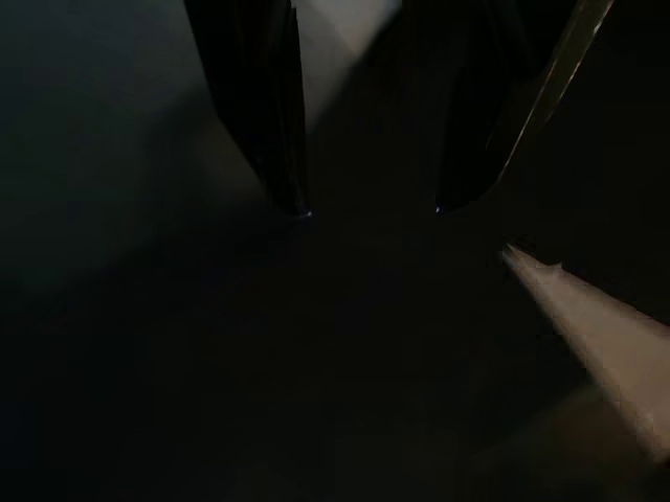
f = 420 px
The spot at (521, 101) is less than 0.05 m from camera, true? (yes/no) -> No.
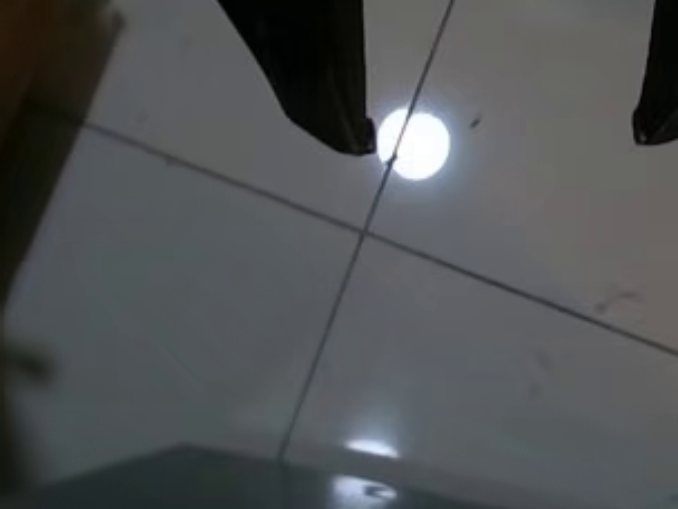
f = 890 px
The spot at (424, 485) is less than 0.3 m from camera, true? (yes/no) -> No.
